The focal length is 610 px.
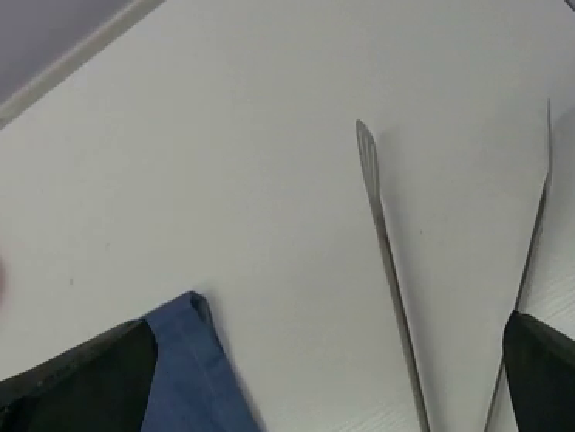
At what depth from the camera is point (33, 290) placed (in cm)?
54.7

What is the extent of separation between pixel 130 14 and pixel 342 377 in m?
0.394

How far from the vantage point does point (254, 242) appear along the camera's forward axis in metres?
0.472

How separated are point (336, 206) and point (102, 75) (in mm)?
276

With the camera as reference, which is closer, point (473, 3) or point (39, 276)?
point (473, 3)

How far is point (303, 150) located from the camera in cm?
47.9

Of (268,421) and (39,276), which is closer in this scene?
(268,421)

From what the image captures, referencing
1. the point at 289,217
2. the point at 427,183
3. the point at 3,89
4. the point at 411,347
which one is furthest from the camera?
the point at 3,89

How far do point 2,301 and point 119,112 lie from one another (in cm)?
19.6

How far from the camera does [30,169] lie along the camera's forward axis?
23.32 inches

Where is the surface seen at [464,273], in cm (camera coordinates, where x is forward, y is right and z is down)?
(40.0, 11.9, 3.8)

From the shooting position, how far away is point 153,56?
1.878ft

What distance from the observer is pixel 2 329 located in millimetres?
547

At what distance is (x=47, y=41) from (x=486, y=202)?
0.444 meters

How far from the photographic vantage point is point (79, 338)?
51.1 centimetres

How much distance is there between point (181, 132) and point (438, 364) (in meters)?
0.289

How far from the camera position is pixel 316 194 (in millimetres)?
464

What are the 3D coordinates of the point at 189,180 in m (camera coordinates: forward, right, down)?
(0.514, -0.079, -0.029)

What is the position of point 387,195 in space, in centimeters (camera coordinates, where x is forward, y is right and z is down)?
(44.0, 7.3, -1.4)

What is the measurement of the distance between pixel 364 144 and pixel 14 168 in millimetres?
343

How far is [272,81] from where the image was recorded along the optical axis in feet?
1.676

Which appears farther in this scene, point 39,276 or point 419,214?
point 39,276

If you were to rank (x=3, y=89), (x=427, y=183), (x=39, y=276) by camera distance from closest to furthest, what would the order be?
(x=427, y=183), (x=39, y=276), (x=3, y=89)
